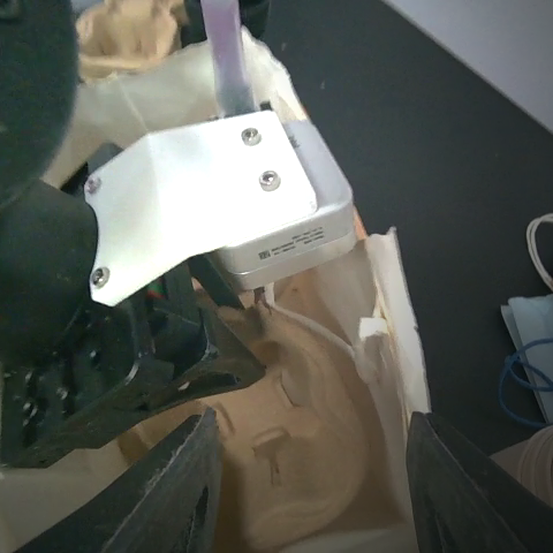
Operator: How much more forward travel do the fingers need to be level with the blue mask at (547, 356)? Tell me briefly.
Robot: I'd say 27.6 cm.
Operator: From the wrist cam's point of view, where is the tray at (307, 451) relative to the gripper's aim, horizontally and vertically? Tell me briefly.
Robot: That's 0.2 cm left and 11.0 cm down.
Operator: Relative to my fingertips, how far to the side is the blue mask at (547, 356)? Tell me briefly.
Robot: 22.2 cm right.
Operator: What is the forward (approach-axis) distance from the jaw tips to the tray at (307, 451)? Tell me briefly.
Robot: That'd be 9.9 cm.
